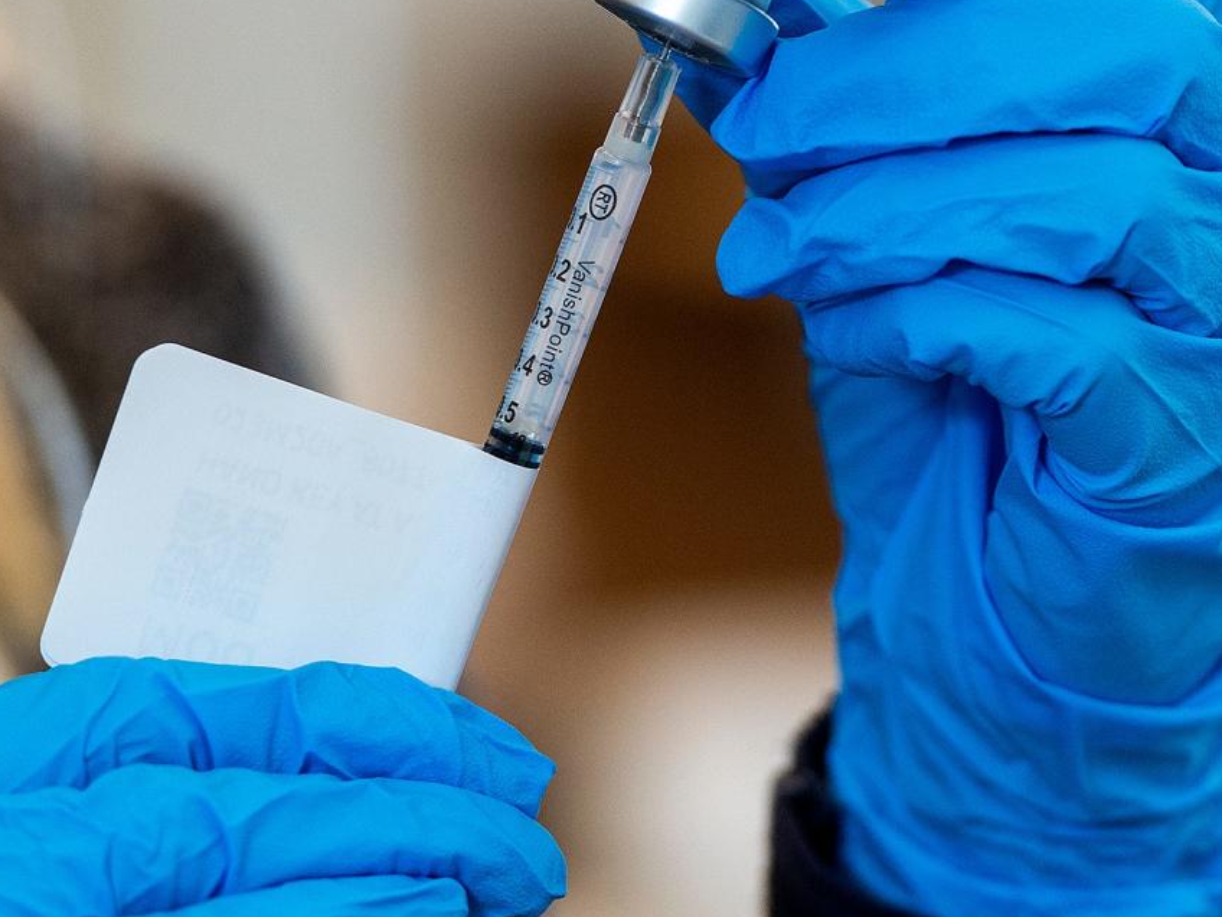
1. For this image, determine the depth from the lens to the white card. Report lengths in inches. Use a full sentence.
The estimated depth of the white card from the camera is 8.5 inches.
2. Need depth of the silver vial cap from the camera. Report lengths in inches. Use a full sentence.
The silver vial cap has a depth from the camera of 8.1 inches.
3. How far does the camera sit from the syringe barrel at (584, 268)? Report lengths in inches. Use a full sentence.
Seen from the camera, the syringe barrel at (584, 268) lies at a depth of 9.0 inches.
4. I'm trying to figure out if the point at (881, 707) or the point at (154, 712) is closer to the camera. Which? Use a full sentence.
Comparing the point at (881, 707) with the point at (154, 712), the nearer to the camera is the point at (154, 712).
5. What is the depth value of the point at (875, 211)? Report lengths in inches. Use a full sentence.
The camera depth at the point at (875, 211) is 8.2 inches.
